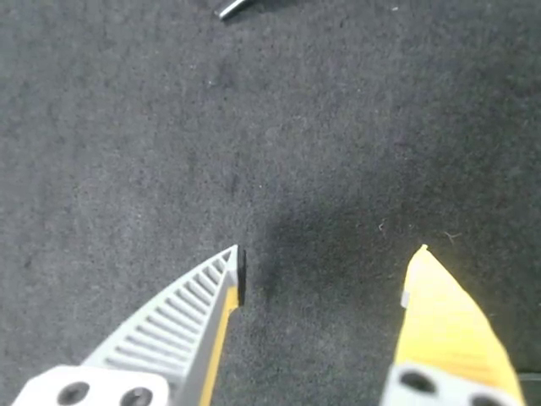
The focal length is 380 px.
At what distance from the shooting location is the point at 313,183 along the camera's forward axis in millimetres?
139

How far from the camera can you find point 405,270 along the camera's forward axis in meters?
0.14

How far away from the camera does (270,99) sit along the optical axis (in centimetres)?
13.7

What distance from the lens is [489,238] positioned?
0.14m

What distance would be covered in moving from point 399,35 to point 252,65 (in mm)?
52

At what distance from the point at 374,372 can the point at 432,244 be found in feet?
0.17

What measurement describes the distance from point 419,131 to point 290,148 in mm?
46

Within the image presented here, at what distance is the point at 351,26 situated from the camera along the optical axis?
0.13 metres

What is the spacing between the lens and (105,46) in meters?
0.14

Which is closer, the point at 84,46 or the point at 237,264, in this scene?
the point at 237,264

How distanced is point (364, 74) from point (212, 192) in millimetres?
68

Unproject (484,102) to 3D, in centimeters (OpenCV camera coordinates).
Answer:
(7.8, -3.3, 13.4)

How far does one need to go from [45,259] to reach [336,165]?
11.4 cm

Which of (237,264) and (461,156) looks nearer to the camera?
(237,264)

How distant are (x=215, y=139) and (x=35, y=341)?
106 millimetres

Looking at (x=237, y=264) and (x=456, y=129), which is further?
(x=456, y=129)

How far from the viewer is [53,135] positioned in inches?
5.55

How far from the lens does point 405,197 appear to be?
0.14 metres

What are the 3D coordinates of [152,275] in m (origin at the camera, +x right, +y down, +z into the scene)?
(-0.041, 0.029, 0.145)

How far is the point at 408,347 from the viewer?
0.08 meters

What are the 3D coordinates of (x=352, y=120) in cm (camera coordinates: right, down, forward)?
(3.2, -2.7, 13.6)
